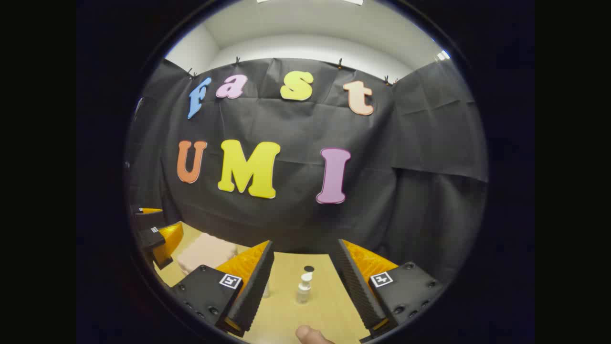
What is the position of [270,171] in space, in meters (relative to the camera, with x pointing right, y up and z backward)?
(-0.185, 0.018, -0.744)

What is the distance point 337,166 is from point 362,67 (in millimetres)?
938

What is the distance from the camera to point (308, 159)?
0.752 m

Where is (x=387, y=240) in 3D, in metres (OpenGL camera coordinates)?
(0.548, -0.504, -0.828)

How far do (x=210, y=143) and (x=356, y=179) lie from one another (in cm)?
90.5

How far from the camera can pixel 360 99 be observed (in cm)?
79.5

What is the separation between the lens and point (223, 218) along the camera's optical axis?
765mm

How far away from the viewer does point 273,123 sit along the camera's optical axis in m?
0.759

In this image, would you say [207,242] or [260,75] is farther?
[260,75]

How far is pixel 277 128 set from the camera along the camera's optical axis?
2.497 ft

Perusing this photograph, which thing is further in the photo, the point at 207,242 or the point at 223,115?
the point at 223,115

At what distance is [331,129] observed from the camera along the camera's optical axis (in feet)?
2.553

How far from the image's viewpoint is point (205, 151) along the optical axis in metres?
0.771

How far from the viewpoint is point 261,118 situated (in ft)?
2.473

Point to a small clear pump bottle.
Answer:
[304, 288]

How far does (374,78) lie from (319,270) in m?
1.468

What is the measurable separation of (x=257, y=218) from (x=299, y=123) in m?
0.627
